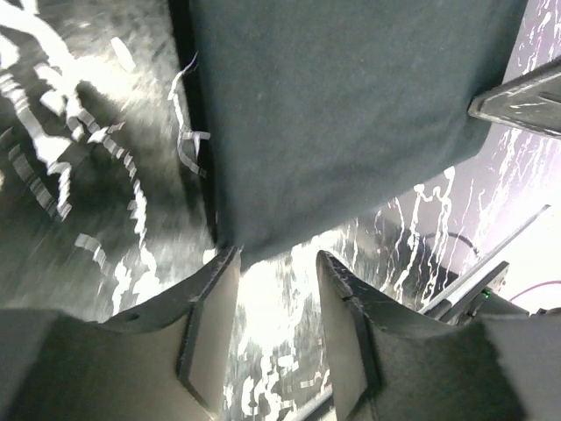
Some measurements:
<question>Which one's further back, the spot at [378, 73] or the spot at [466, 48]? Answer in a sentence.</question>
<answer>Of the spot at [378, 73] and the spot at [466, 48], the one farther from the camera is the spot at [466, 48].</answer>
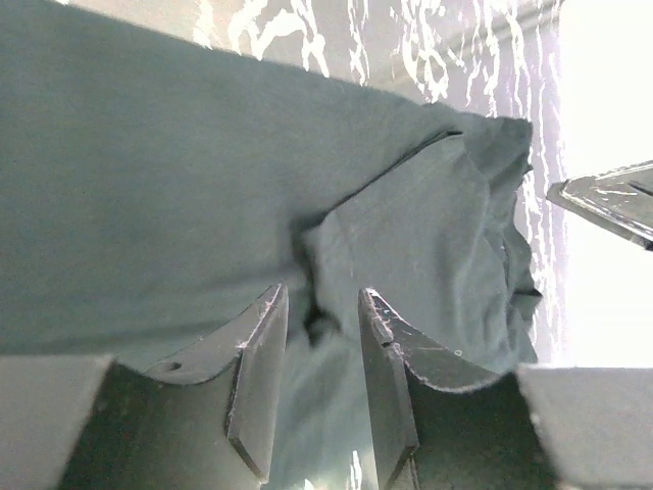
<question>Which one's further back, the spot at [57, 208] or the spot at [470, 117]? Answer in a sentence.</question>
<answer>Of the spot at [57, 208] and the spot at [470, 117], the one farther from the camera is the spot at [470, 117].</answer>
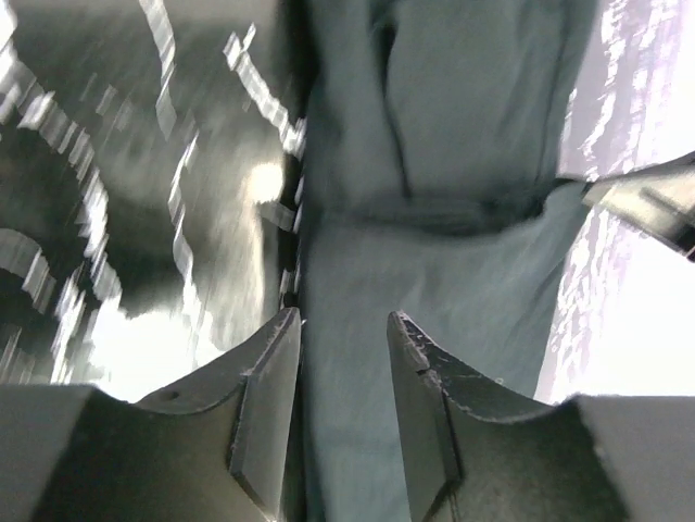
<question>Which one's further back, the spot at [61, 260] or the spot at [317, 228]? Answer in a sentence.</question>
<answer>Of the spot at [61, 260] and the spot at [317, 228], the one farther from the camera is the spot at [317, 228].</answer>
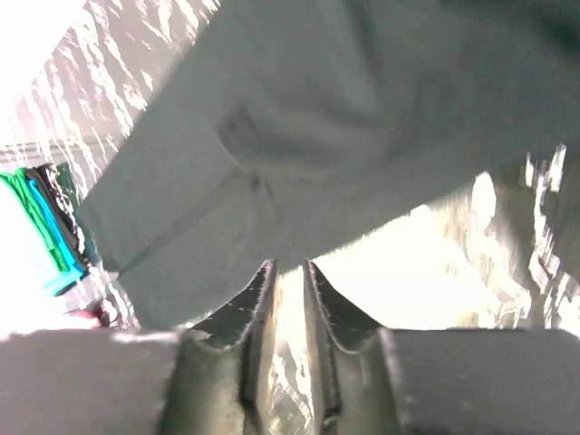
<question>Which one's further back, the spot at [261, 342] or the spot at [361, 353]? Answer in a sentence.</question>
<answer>Of the spot at [261, 342] and the spot at [361, 353], the one farther from the camera is the spot at [261, 342].</answer>
